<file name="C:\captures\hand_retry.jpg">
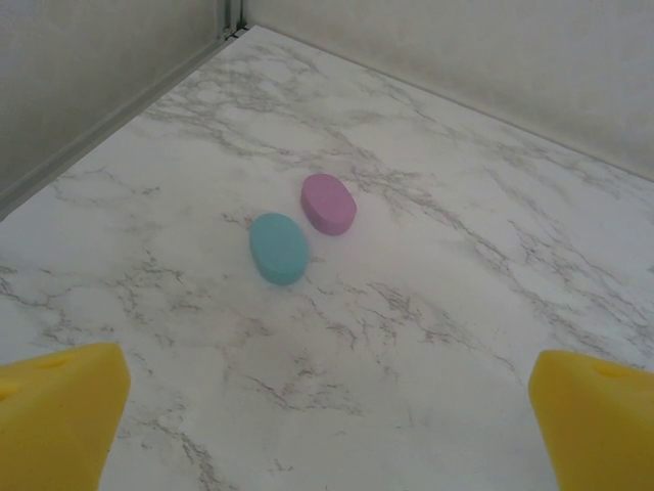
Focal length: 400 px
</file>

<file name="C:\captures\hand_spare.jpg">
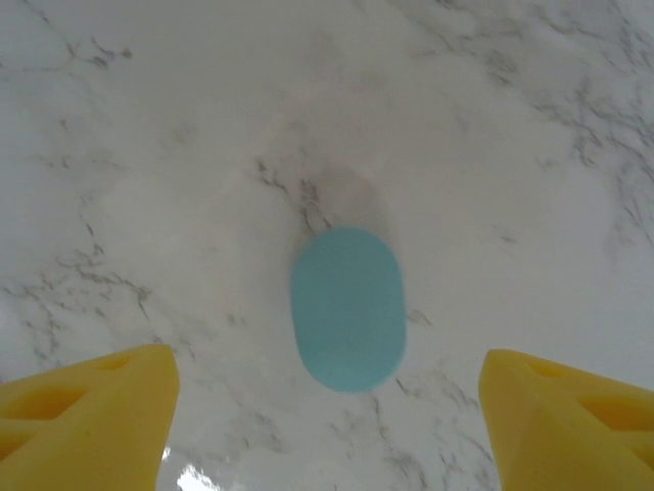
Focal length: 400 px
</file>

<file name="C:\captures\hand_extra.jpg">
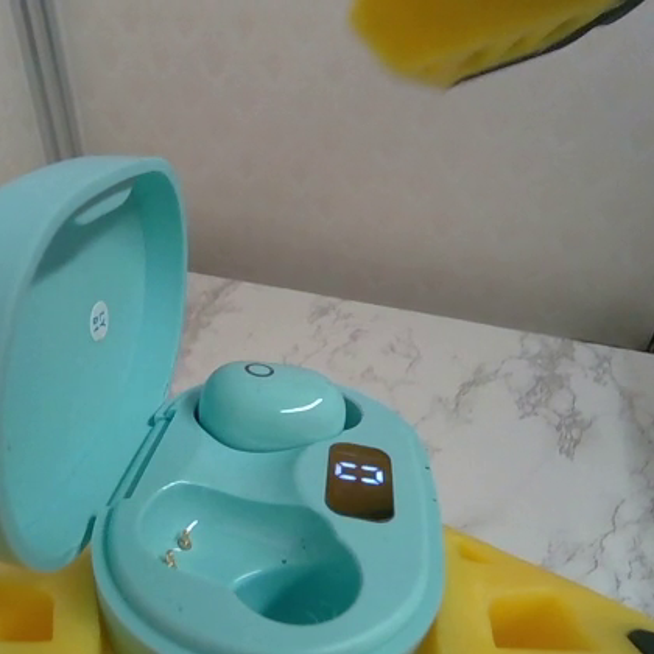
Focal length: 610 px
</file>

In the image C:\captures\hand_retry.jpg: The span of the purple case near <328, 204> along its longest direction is 6.1 centimetres.
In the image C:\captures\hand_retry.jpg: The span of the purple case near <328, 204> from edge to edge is 4.3 centimetres.
